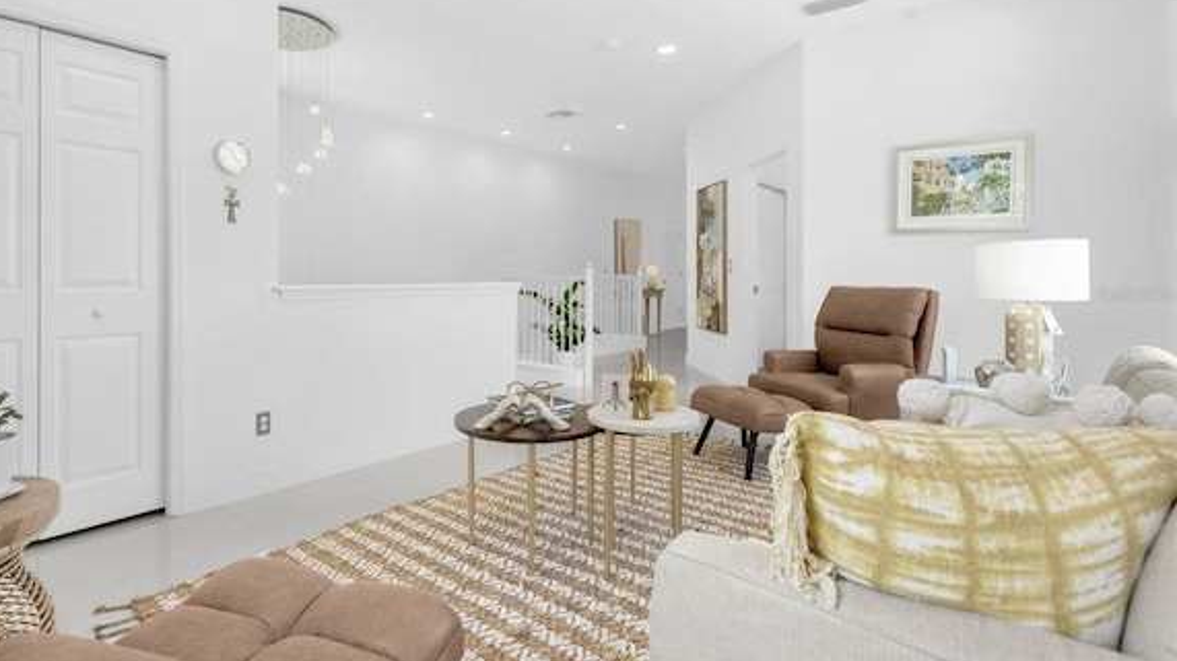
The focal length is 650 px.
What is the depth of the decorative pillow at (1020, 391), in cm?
133.0
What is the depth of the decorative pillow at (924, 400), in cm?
135.1
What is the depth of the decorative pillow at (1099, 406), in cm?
119.6
